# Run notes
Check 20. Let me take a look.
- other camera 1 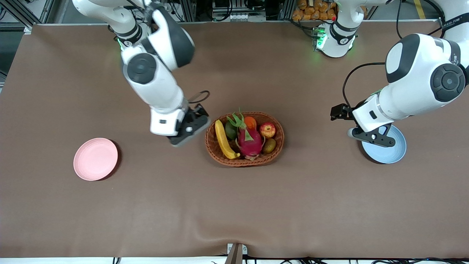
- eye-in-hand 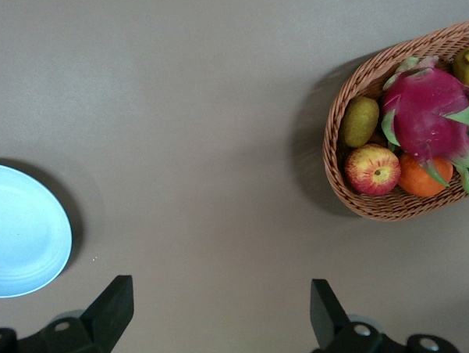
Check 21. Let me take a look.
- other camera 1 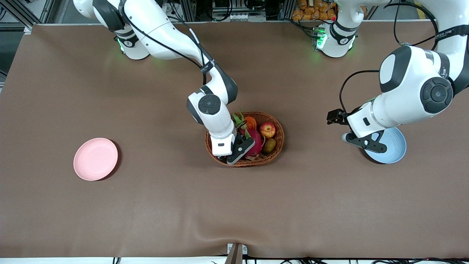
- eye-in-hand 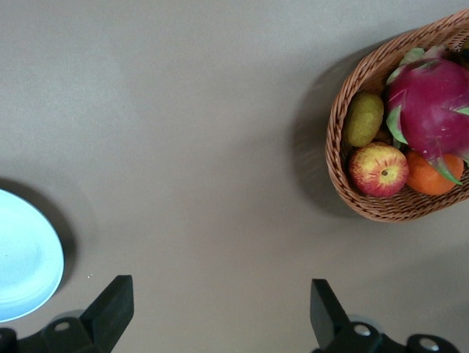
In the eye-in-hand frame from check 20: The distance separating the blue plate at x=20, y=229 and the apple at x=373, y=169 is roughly 0.50 metres.
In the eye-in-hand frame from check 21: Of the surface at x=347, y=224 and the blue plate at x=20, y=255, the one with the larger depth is the surface at x=347, y=224.
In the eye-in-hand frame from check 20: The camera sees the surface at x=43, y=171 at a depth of 0.42 metres.
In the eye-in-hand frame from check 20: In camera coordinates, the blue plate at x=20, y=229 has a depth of 0.43 metres.
